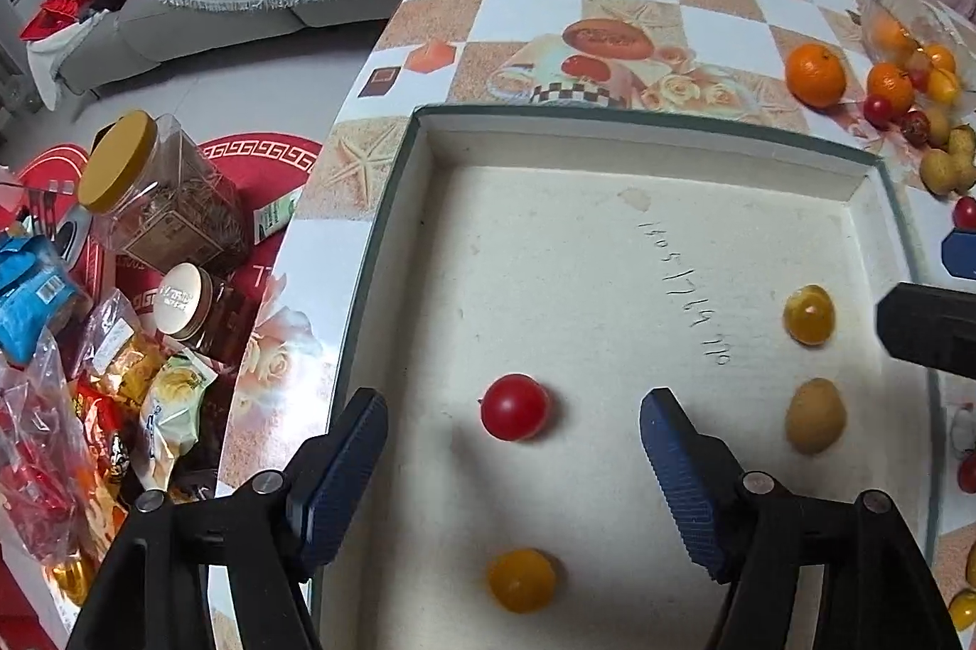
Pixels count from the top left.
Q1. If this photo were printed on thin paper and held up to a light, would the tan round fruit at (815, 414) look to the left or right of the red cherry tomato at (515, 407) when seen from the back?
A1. left

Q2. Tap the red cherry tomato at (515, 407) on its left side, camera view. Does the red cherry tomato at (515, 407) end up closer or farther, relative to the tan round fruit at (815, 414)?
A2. closer

